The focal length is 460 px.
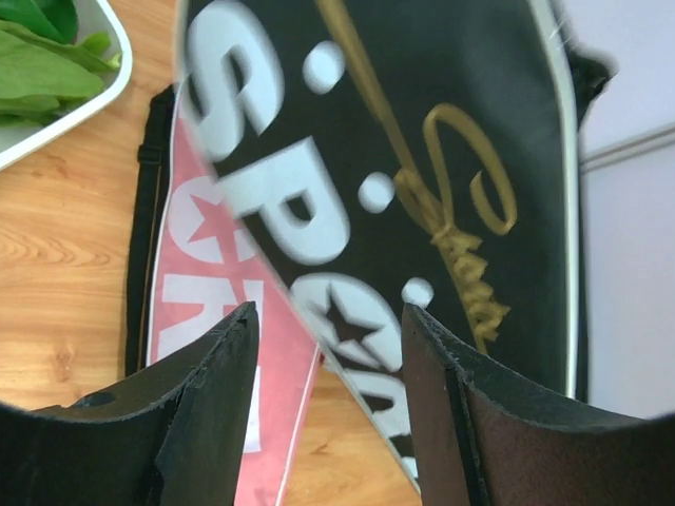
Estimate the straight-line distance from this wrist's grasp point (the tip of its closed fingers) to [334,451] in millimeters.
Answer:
432

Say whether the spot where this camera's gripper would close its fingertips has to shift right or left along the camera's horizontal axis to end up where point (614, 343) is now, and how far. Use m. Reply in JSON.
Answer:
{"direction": "right", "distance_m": 0.497}

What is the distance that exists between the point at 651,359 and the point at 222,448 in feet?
2.852

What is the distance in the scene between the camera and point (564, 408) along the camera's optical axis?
7.1 centimetres

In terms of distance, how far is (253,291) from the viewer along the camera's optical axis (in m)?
0.478

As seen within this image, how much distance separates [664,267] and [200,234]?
758 mm

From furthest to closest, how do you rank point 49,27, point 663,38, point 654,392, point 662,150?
1. point 662,150
2. point 654,392
3. point 663,38
4. point 49,27

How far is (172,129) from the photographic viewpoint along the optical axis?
465 mm

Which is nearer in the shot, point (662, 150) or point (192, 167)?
point (192, 167)

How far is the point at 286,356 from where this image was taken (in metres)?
0.487

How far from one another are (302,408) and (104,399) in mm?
439

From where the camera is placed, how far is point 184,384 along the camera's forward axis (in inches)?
3.19

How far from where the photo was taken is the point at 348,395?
551 millimetres

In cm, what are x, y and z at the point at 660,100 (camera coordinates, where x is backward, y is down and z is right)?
(-72.4, -24.3, 51.4)

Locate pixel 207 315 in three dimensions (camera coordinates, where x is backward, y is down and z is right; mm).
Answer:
(-454, 63, -130)

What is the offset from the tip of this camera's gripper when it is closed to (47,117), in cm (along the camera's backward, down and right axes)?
(-23.3, -13.4, -24.3)

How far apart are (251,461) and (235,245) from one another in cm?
21.5

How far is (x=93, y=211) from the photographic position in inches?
16.99

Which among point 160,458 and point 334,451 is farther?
point 334,451

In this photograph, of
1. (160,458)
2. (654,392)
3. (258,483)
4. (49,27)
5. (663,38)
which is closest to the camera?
(160,458)

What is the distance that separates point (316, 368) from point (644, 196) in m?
0.688

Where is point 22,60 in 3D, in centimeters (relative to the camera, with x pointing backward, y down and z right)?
(-35.2, -15.1, -24.7)

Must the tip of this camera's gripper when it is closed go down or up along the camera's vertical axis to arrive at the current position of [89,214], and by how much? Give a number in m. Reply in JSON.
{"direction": "up", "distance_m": 0.055}

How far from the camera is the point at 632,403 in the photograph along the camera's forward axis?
769 mm

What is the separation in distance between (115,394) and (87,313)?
1.278 feet

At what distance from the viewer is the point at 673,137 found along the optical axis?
2.577 feet
